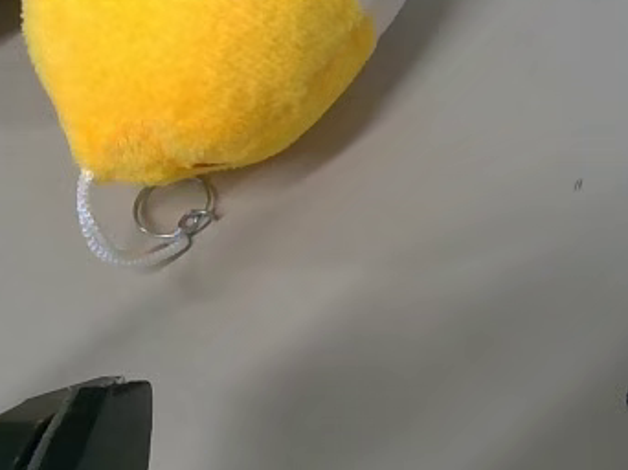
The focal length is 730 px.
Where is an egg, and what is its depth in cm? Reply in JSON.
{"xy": [201, 17], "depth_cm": 11.5}
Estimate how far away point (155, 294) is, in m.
0.15
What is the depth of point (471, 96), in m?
0.15
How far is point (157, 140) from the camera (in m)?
0.12
